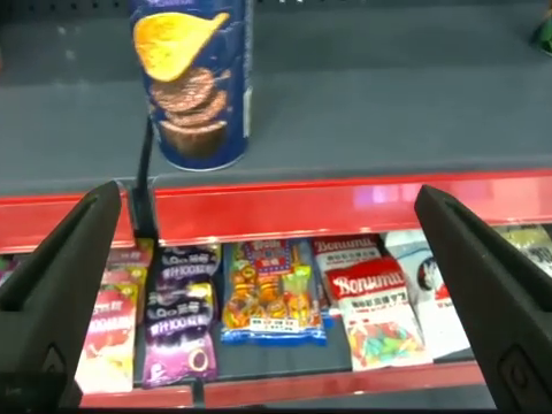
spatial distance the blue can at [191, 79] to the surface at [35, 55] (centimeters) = 25.7
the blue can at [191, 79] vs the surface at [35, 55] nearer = blue can at [191, 79]
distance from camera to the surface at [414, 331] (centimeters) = 60.8
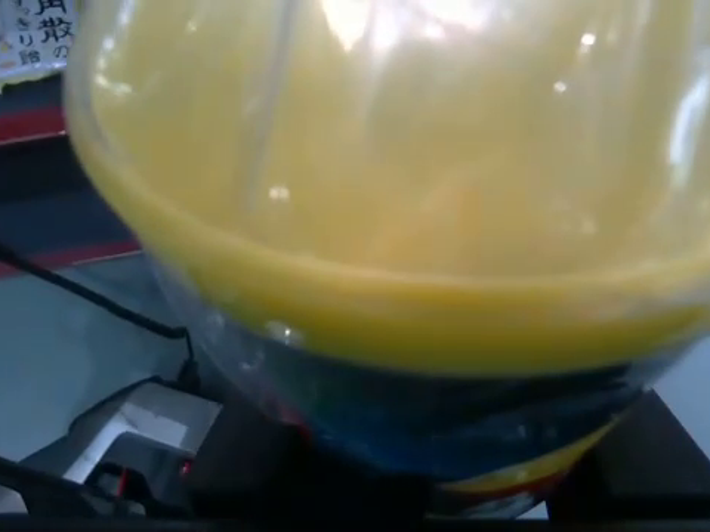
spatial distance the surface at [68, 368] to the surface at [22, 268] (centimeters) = 23.6
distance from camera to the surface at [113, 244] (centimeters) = 104.0
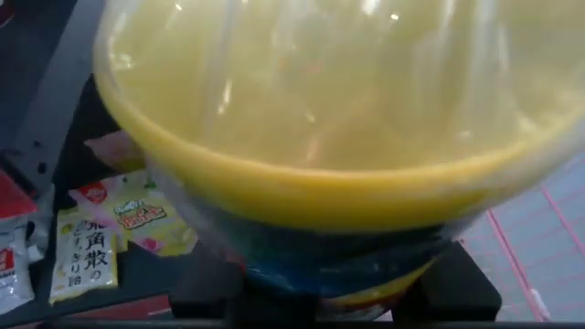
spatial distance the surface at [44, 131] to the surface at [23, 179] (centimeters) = 4.0
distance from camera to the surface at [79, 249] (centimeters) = 58.7
